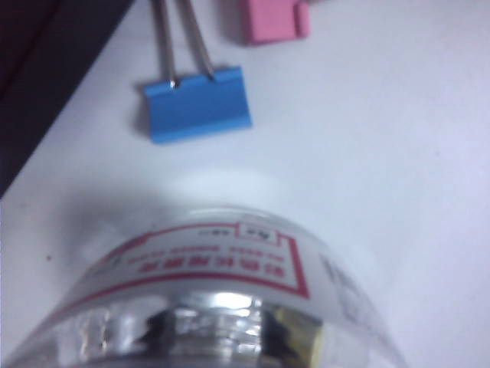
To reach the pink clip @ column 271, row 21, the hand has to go right.
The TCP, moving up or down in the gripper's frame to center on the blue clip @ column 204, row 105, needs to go 2 inches up.
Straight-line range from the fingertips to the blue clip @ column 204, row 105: 2 inches.
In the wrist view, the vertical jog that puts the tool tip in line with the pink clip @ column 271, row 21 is 3 inches up.
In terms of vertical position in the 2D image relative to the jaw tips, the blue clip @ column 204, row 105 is further up.
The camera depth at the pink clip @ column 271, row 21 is 3 inches.
